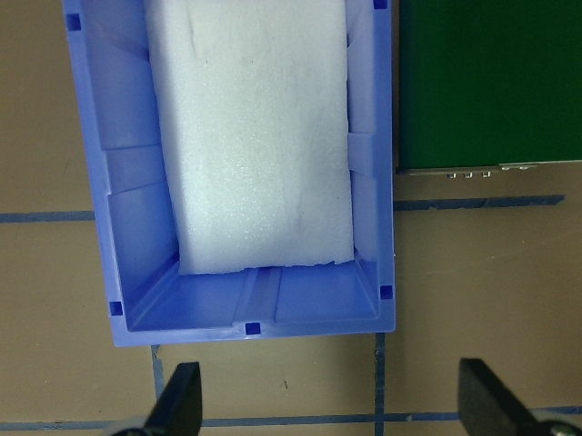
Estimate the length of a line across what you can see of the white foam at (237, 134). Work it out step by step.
Physical span ≈ 16.6 cm
Edges: (162, 137), (347, 130)
Apparent span = √((347 − 162)² + (137 − 130)²) = 185 px
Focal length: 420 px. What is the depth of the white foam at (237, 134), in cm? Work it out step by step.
Distance from the camera = focal length × physical span / apparent span = 420 × 16.6 / 185 = 37.7 cm
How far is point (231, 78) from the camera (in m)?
0.373
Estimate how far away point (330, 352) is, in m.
0.460
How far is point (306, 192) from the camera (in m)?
0.393
